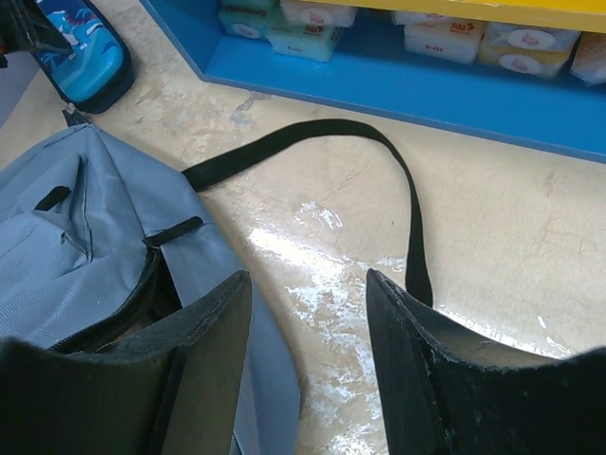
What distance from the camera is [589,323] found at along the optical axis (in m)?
0.28

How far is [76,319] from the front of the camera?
0.652 ft

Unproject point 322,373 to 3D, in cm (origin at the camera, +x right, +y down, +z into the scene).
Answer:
(1.0, 11.9, 31.4)

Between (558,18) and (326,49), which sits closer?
(558,18)

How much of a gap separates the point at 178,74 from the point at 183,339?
17.89 inches

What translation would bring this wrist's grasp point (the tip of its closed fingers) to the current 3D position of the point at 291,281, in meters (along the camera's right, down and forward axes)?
(-0.017, 0.026, 0.195)

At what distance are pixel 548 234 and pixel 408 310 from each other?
10.41 inches

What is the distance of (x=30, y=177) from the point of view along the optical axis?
0.36 m

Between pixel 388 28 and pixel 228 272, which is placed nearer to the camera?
pixel 228 272

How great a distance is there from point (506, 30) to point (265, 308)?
297mm

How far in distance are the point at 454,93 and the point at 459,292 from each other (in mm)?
183

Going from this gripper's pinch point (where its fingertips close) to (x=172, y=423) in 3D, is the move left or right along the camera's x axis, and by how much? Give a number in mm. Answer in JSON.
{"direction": "left", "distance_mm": 23}

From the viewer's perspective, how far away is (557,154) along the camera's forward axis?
317mm

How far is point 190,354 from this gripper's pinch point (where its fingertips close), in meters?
0.08

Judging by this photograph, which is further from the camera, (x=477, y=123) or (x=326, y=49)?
(x=326, y=49)

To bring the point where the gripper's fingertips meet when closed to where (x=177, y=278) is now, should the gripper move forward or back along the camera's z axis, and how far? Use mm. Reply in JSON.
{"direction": "forward", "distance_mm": 114}

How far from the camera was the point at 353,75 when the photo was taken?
376 mm

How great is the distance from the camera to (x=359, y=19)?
0.39 metres

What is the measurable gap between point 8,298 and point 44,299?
66 millimetres

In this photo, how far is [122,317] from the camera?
0.21 m

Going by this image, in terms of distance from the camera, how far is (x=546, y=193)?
311 mm

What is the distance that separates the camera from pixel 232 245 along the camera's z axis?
36.9cm

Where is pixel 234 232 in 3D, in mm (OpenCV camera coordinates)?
(-76, -1, 373)

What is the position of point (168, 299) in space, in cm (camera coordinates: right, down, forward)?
(-10.2, 4.7, 26.7)

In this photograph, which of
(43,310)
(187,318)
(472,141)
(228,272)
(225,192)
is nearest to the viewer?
(187,318)

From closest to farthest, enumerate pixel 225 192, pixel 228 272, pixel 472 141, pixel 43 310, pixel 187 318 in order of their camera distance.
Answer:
pixel 187 318
pixel 43 310
pixel 228 272
pixel 472 141
pixel 225 192

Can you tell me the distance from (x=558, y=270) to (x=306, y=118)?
0.884 ft
